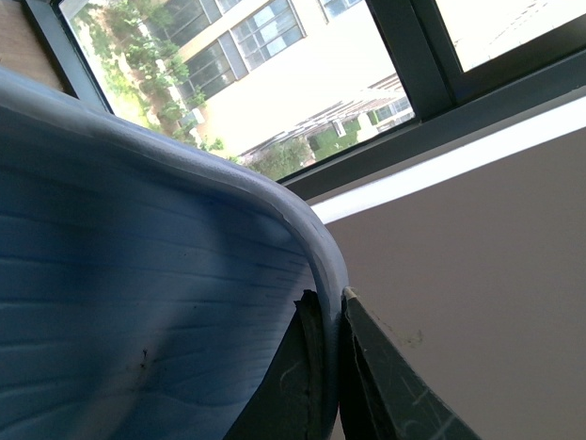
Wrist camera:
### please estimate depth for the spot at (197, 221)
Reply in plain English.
The camera is 11.8 centimeters from the spot at (197, 221).

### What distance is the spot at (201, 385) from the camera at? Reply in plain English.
Maybe 14.1 centimeters.

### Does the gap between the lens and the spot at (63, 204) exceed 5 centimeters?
yes

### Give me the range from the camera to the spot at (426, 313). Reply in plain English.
It's roughly 49.3 centimeters from the lens.

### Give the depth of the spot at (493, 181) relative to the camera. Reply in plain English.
I'd say 44.3 centimeters.

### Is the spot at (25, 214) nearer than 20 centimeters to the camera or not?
yes

